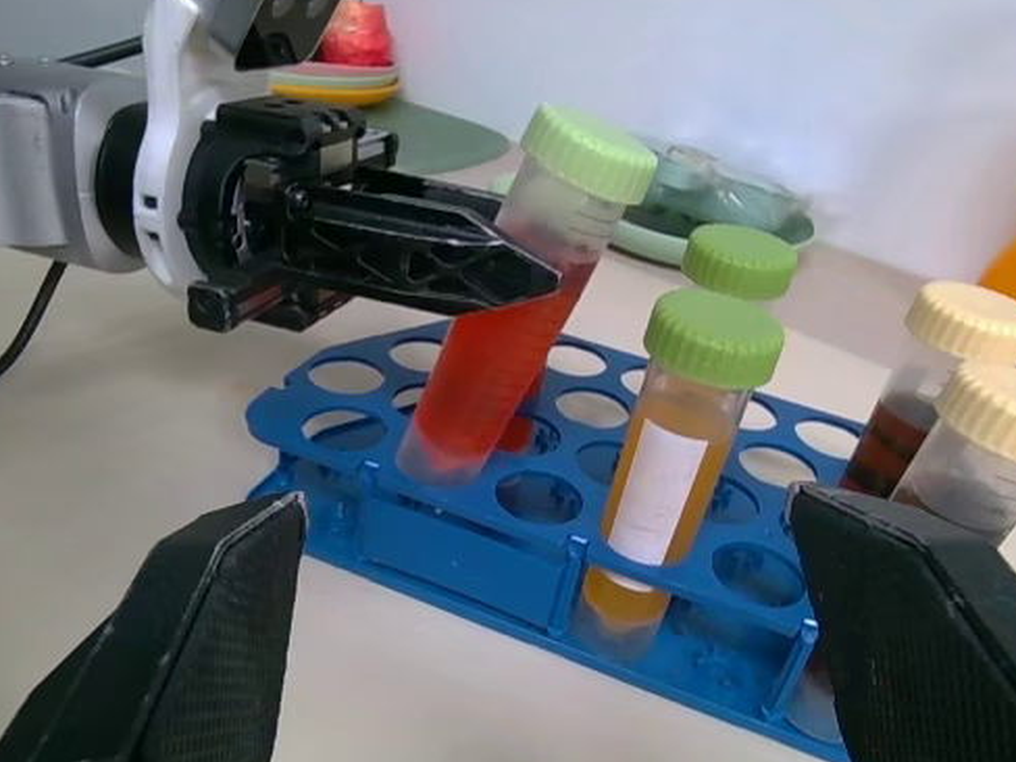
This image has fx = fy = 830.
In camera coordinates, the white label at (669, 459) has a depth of 21cm.
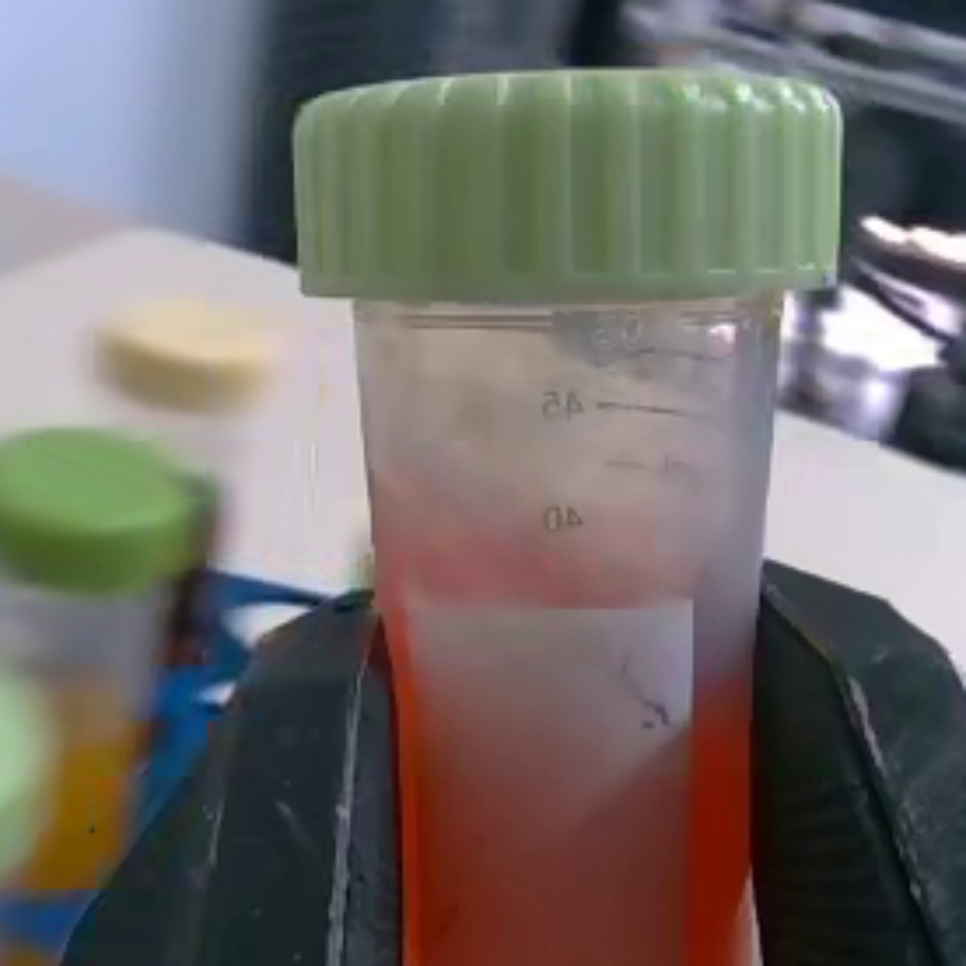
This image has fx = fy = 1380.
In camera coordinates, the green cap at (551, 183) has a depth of 7cm.
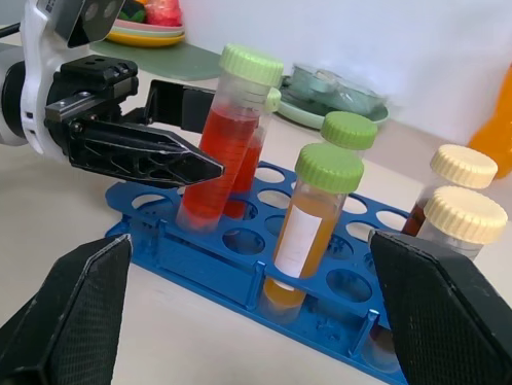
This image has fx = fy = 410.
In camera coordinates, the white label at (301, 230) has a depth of 21cm.
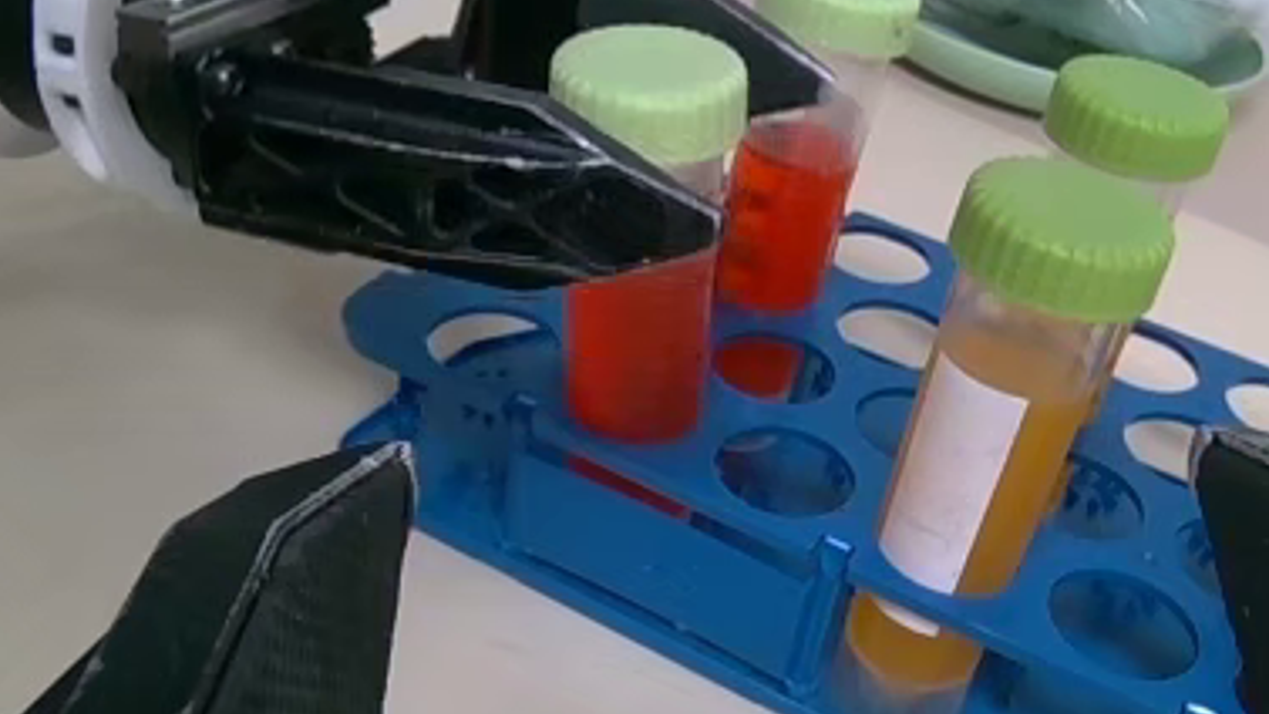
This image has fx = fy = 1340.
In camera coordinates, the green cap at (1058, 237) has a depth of 19cm.
